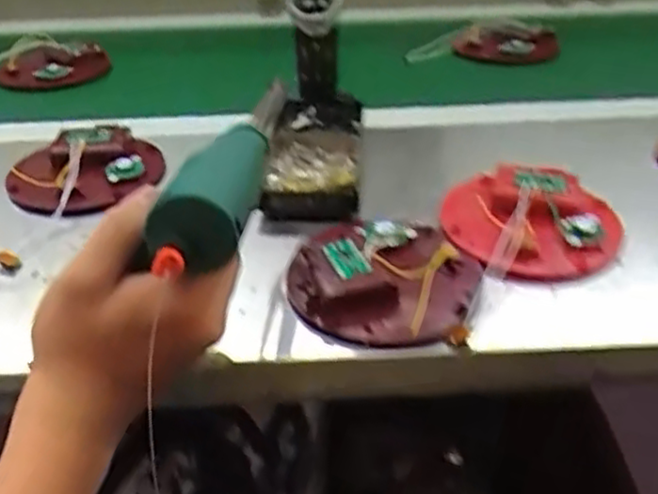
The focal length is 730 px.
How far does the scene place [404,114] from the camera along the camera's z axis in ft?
2.113

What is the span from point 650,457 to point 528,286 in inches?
15.29

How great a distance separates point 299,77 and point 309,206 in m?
0.157

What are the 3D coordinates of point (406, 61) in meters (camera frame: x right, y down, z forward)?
(0.085, -0.204, 0.804)

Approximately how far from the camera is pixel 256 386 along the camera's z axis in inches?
17.04

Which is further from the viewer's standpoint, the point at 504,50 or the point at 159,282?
the point at 504,50

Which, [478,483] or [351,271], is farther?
[478,483]

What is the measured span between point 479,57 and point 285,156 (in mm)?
333

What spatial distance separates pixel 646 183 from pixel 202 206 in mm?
389

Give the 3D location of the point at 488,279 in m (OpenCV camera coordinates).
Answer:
(0.100, 0.020, 0.458)

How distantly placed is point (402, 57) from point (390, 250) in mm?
387

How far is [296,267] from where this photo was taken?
0.461 m

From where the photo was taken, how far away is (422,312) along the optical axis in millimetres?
426

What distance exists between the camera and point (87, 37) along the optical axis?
0.868m

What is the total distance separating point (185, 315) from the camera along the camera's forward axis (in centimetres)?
35.8

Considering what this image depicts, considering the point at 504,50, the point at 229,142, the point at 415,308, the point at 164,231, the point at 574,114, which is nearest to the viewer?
the point at 164,231

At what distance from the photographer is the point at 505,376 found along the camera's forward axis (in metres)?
0.432

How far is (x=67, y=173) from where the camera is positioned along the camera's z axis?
0.573 m

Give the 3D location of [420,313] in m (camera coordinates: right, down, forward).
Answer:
(0.053, 0.039, 0.426)

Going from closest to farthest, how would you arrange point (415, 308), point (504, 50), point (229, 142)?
1. point (229, 142)
2. point (415, 308)
3. point (504, 50)

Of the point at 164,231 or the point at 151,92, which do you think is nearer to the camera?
the point at 164,231

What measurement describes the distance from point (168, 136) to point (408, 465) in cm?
49.2

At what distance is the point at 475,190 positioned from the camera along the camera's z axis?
543mm
